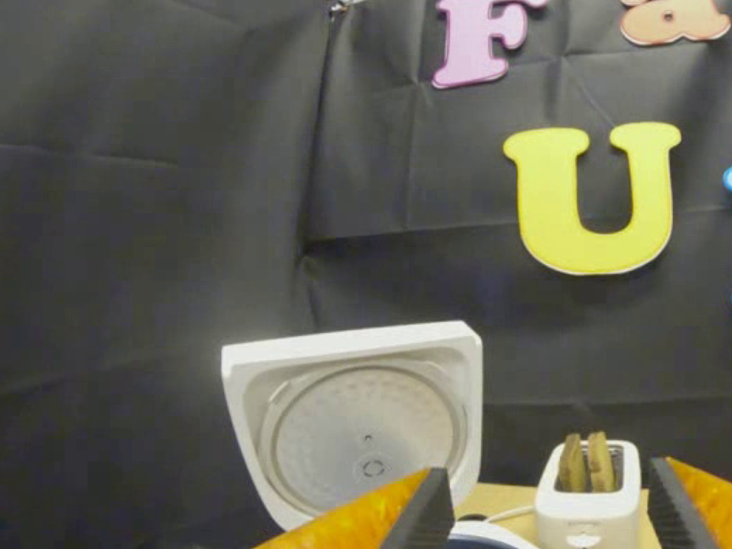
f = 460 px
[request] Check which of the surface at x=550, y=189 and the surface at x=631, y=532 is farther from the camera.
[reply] The surface at x=550, y=189, by depth.
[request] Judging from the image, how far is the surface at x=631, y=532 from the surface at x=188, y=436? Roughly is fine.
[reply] Around 791 mm, point to point.
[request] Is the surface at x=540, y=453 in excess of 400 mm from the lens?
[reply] yes
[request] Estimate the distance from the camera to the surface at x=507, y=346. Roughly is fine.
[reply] Approximately 856 mm.
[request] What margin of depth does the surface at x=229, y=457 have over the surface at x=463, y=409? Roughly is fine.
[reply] My estimate is 407 mm.
